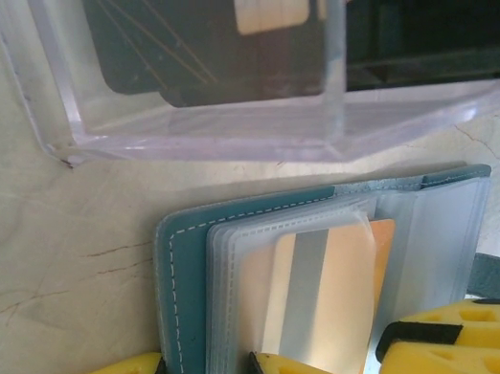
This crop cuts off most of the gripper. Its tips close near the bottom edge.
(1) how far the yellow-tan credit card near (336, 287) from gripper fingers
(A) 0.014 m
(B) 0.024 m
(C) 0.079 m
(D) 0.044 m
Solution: (D) 0.044 m
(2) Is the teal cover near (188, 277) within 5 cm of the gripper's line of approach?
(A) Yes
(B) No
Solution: (A) Yes
